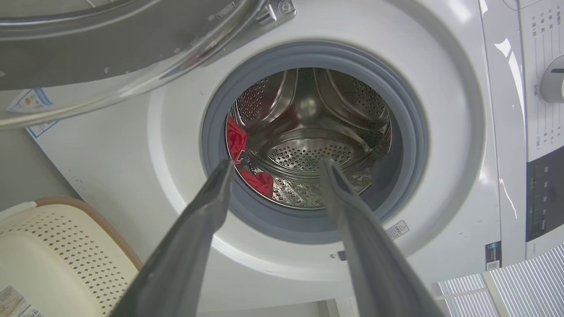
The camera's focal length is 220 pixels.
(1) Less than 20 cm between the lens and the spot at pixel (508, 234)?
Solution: No
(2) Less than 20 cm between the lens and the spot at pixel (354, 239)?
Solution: Yes
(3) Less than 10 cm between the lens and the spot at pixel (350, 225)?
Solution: Yes
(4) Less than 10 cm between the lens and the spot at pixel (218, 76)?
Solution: No
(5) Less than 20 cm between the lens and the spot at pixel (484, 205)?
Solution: No
